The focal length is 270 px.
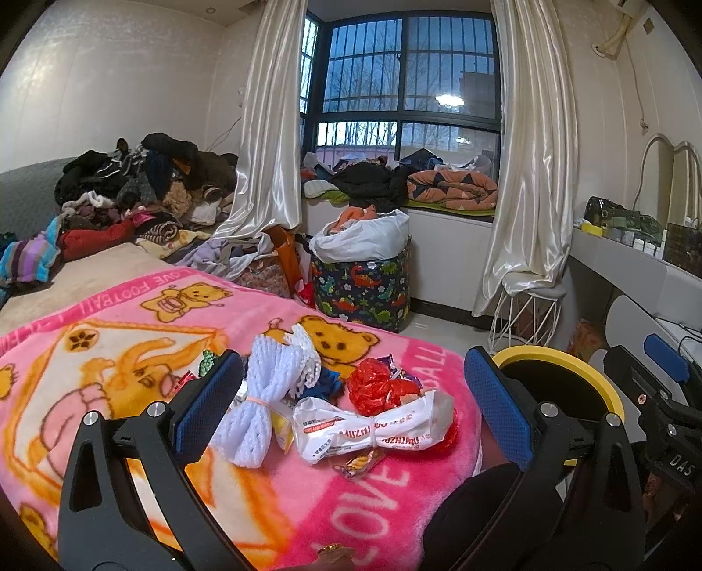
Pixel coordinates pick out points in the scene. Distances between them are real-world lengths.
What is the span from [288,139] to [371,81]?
1.21 meters

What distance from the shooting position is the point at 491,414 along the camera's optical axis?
0.08m

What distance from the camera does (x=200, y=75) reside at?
177.3cm

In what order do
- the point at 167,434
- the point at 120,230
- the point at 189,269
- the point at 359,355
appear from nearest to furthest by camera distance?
the point at 167,434, the point at 359,355, the point at 189,269, the point at 120,230

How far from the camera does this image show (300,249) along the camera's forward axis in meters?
1.85

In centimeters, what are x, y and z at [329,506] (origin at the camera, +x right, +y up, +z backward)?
(-1.9, -20.2, -17.6)

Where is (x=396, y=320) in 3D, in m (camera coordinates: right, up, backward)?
(0.238, -0.216, -1.380)

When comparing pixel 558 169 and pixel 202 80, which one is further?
pixel 202 80

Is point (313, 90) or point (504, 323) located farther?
point (313, 90)

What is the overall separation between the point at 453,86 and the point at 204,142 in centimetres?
235.0

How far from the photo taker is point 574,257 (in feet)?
3.28

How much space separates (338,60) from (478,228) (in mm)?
2258

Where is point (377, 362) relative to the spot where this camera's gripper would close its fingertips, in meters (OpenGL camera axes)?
(0.033, -0.067, -0.187)

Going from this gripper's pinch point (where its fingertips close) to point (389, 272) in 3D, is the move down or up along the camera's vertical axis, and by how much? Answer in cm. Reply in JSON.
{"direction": "up", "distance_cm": 6.3}

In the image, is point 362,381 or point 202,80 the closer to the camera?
point 362,381

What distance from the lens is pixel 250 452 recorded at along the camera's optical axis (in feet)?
0.63

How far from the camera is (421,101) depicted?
75.43 inches

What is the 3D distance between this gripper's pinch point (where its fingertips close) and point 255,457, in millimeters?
159

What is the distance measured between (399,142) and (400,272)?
1425mm

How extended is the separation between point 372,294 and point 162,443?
48.42 inches

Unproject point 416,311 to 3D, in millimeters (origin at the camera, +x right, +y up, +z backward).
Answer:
(415, -206, -1671)

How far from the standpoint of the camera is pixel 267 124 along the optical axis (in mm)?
1519

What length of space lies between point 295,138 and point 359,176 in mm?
497

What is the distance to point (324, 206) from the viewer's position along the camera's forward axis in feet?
5.88

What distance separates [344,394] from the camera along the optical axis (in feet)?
1.09

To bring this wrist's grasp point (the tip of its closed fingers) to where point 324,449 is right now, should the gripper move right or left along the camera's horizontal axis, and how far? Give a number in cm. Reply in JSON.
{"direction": "left", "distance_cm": 2.4}

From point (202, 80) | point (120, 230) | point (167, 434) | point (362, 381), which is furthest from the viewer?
point (202, 80)
